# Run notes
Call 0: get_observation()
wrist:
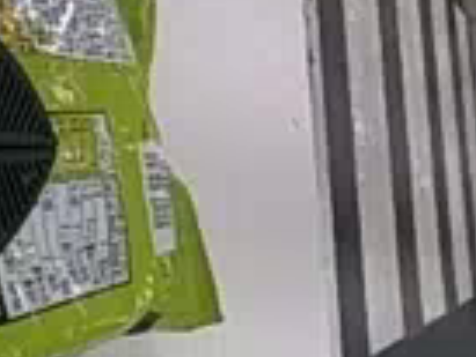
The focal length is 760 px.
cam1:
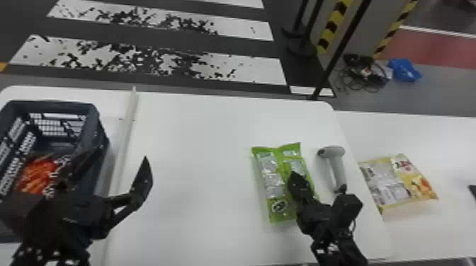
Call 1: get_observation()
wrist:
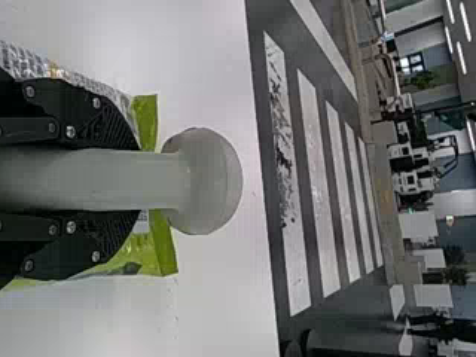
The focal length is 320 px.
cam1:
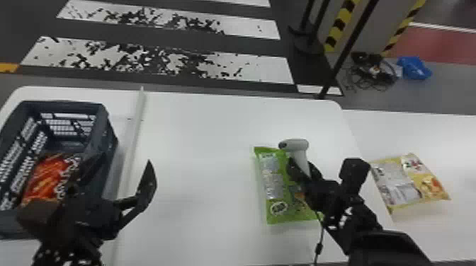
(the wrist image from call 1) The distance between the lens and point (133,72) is 1 foot.
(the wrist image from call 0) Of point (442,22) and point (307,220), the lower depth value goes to point (307,220).
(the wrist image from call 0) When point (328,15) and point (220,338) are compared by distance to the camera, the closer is point (220,338).
